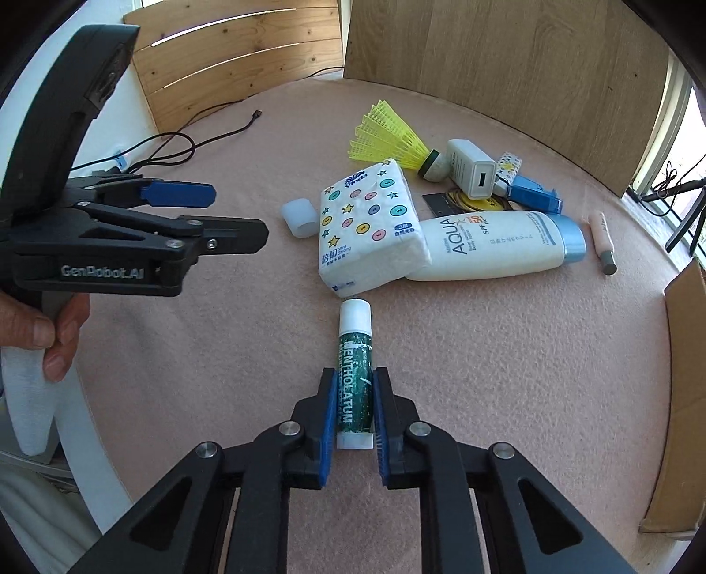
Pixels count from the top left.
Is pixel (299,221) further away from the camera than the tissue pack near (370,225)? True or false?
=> true
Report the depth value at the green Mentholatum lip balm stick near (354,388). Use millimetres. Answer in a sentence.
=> The camera is separated from the green Mentholatum lip balm stick near (354,388) by 108 mm.
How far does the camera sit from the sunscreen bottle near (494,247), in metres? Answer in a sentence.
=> Measured from the camera, the sunscreen bottle near (494,247) is 0.139 m away.
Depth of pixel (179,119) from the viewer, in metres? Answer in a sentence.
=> The camera sees pixel (179,119) at a depth of 0.308 m.
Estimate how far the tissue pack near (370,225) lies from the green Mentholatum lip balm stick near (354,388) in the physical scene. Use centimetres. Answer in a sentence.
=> The segment joining the green Mentholatum lip balm stick near (354,388) and the tissue pack near (370,225) has a length of 7.6 cm.
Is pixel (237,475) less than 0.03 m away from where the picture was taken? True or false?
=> false
